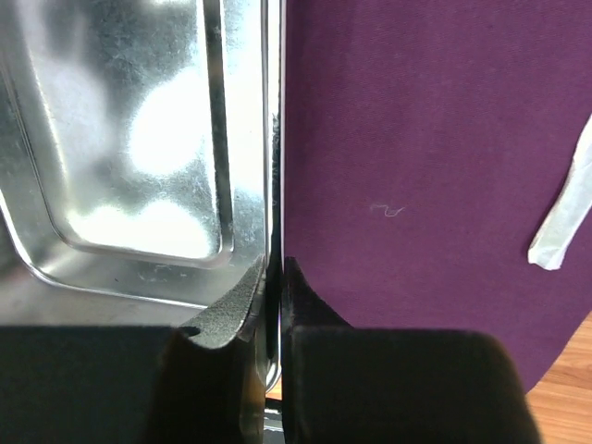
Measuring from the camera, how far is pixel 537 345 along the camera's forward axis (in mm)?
194

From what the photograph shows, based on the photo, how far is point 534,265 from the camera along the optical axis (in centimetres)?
17.4

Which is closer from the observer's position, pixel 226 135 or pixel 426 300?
pixel 226 135

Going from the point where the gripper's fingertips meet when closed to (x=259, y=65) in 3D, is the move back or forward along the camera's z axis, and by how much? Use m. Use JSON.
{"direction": "back", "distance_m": 0.018}

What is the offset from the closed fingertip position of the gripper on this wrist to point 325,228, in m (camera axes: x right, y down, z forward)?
(0.022, -0.016, 0.025)

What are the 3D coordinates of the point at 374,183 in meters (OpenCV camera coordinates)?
(0.037, -0.016, 0.163)

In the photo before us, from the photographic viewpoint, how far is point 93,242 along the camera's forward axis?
18.1cm

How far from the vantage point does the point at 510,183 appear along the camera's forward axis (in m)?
0.16

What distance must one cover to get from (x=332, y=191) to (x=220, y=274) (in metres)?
0.07

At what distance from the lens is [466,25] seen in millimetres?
133

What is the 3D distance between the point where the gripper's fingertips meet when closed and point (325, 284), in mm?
45

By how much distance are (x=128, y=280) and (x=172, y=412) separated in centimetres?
16.2

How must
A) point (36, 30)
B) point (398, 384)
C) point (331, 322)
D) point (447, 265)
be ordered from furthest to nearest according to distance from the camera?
point (447, 265) > point (36, 30) > point (331, 322) > point (398, 384)

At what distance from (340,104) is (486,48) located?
5.8 centimetres

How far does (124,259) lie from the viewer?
0.594 ft

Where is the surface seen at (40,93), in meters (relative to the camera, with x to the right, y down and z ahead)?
(-0.107, -0.053, 0.150)

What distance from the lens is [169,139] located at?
6.06 inches

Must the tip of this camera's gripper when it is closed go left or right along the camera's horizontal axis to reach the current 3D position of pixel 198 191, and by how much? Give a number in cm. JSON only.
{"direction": "left", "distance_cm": 3.7}

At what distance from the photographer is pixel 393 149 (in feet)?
0.51

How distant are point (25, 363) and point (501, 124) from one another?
169 mm

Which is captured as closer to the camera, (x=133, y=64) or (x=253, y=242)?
(x=133, y=64)

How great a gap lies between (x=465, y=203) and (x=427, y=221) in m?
0.02

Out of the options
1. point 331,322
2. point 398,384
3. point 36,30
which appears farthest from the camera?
point 36,30

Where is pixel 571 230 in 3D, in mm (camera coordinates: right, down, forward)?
(127, 5, 163)

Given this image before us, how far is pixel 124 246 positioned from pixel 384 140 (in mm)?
136

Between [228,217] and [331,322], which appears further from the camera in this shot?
[228,217]

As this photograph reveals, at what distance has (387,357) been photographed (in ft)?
0.10
